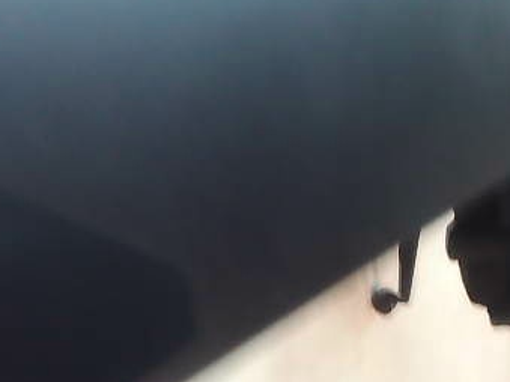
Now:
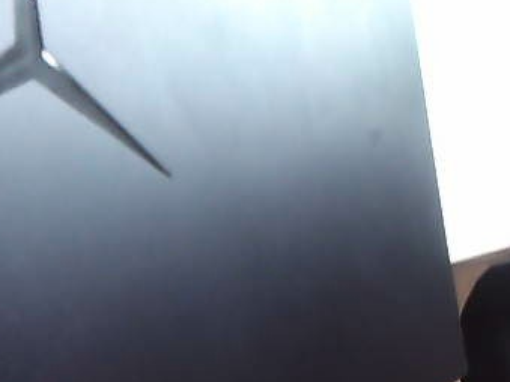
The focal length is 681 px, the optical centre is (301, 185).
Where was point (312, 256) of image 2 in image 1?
[411, 1]
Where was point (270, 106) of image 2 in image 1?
out of view
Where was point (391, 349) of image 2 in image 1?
[468, 123]
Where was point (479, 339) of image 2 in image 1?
hidden
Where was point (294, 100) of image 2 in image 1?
out of view
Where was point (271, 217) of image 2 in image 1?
out of view
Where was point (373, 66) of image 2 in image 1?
out of view
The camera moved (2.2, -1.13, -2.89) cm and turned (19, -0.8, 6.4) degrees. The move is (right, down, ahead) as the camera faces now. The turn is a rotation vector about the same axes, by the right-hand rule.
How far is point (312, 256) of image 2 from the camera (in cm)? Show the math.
Same point in image 1: (411, 1)
Lens distortion: small
Without the rotation = (411, 1) rotated by (-19, 0.8, -6.4) degrees = (409, 219)
Shift in x = 409 − 312 = 97 px
Pixels from centre = 409 − 301 = 108 px
Depth = (focal length × move right − pixels from centre × move ahead) / shift = (681 × 2.2 − 108 × (-2.89)) / 97 = (1498.2 − (-312.12)) / 97 = 1810.32 / 97 = 18.7 cm
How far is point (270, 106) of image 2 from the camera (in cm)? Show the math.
Same point in image 1: out of view, so can't triangulate
Estimated depth ≈ 18.5 cm
